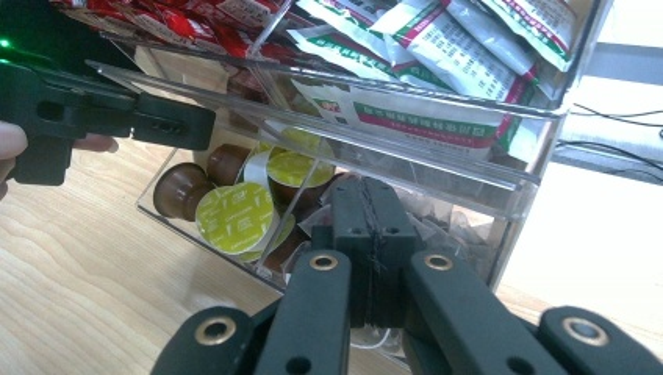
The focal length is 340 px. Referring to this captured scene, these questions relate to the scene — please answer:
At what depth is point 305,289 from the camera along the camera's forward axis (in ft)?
0.212

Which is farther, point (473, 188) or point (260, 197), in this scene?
point (260, 197)

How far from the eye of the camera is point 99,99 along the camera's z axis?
0.160 meters

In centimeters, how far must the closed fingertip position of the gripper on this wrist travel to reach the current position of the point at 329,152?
10.3

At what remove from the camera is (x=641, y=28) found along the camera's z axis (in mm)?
1484

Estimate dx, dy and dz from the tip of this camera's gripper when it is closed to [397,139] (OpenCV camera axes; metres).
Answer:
(0.022, -0.028, 0.042)

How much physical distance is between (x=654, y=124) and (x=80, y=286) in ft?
7.369

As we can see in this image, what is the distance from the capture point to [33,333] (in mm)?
276

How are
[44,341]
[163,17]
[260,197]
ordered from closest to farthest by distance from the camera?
[163,17] → [260,197] → [44,341]

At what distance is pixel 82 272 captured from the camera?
323mm

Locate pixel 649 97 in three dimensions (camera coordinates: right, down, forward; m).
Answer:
(1.684, -0.473, 1.786)

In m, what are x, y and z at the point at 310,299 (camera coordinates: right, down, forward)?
(-0.004, 0.020, 0.062)

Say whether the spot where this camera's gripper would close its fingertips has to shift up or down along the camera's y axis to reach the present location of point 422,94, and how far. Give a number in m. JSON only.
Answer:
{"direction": "up", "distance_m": 0.041}

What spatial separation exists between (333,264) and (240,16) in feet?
0.450

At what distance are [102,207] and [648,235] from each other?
1.880 ft

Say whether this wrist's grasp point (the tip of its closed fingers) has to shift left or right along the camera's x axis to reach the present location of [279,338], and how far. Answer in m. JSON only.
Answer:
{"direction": "left", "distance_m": 0.017}

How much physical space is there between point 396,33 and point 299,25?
0.064 meters

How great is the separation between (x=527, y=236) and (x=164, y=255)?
1.155 feet

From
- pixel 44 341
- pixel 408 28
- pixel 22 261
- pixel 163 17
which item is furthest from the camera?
pixel 22 261

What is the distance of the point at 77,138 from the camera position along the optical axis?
0.511ft

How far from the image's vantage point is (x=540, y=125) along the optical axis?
13.8cm

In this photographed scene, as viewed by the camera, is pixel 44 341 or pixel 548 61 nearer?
pixel 548 61

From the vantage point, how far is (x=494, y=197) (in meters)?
0.163

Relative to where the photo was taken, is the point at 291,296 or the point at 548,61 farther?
the point at 548,61

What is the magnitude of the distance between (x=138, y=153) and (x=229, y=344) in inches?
20.05

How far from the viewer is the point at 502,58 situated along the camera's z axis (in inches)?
5.73

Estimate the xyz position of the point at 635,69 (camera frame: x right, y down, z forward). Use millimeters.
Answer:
(1250, -483, 1386)
